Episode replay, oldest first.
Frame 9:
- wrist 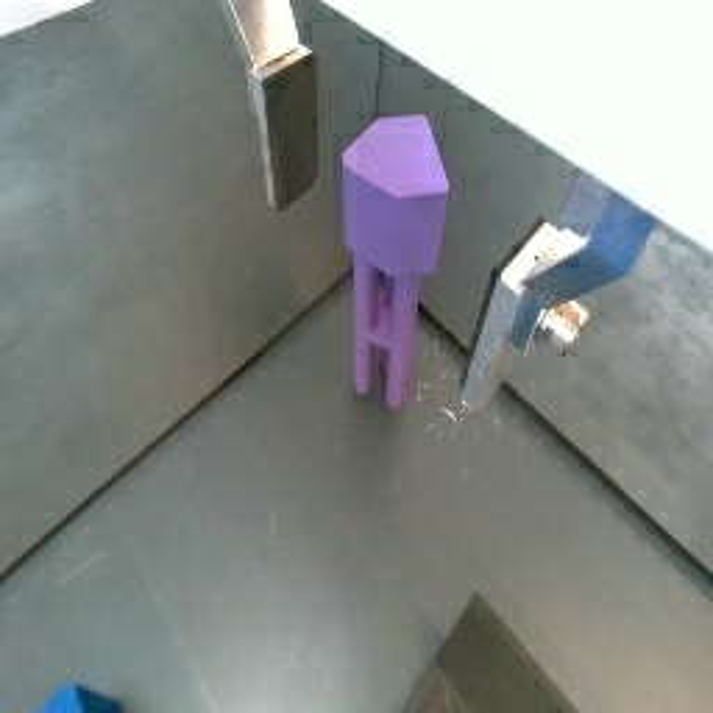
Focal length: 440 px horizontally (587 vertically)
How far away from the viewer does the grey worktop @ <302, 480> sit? 304 mm
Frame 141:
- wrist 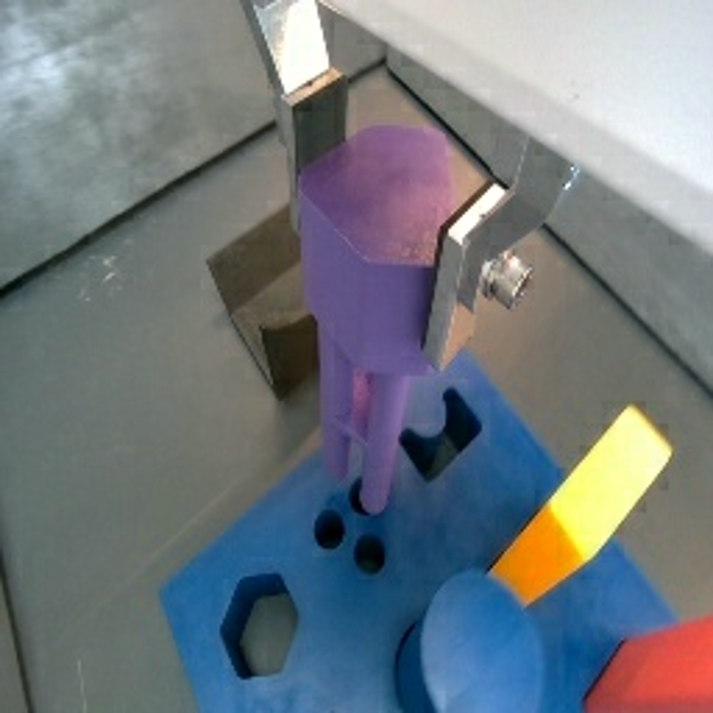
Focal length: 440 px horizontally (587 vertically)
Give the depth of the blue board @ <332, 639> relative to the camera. 238 mm
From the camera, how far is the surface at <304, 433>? 342 mm
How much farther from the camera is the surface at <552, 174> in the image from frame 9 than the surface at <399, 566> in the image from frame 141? 62 mm
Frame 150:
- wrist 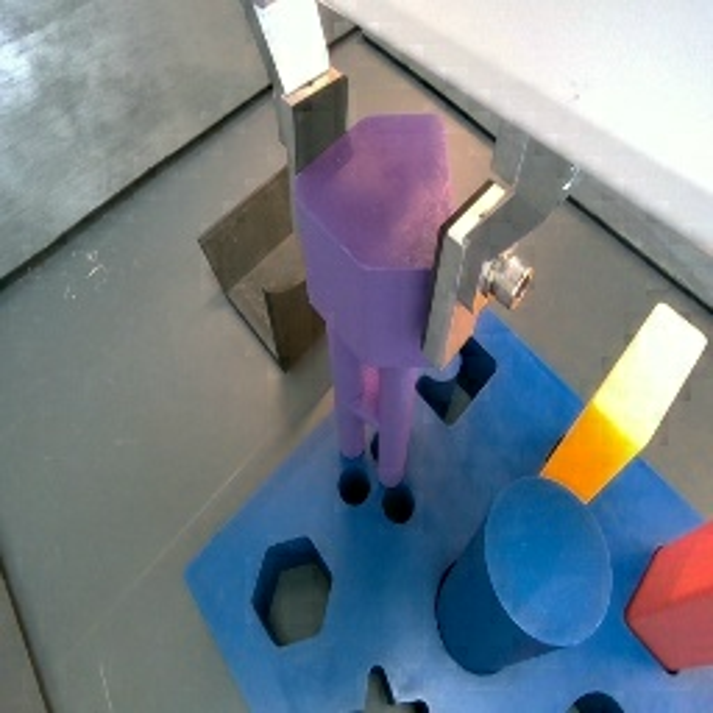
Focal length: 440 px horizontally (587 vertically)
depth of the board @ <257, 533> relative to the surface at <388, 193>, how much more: 97 mm
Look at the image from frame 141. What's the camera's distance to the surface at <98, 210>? 420 mm
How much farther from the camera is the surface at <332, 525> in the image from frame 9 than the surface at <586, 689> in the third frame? 78 mm
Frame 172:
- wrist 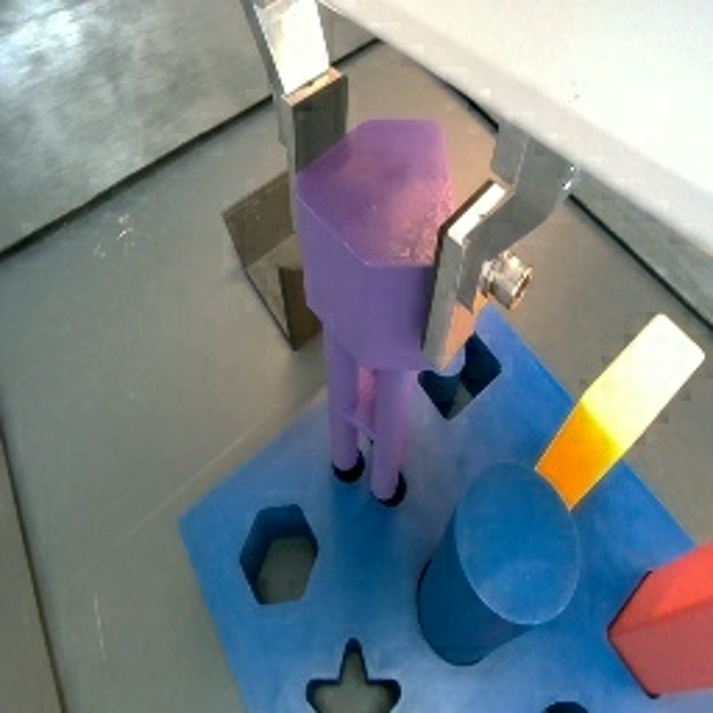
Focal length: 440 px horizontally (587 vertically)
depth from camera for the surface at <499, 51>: 72 mm
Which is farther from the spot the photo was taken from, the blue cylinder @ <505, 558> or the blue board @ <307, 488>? The blue board
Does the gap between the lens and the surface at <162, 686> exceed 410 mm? No
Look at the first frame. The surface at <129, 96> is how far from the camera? 294 mm
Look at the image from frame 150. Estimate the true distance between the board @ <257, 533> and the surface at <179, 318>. 183 mm
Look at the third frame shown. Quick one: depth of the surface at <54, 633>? 272 mm
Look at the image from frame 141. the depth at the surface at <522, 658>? 145 mm
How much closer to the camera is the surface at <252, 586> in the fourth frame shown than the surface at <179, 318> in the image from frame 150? 115 mm
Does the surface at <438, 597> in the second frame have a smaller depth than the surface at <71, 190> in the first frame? Yes
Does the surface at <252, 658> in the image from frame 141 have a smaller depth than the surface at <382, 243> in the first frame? No
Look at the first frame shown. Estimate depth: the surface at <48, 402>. 277 mm
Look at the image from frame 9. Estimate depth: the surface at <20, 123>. 265 mm
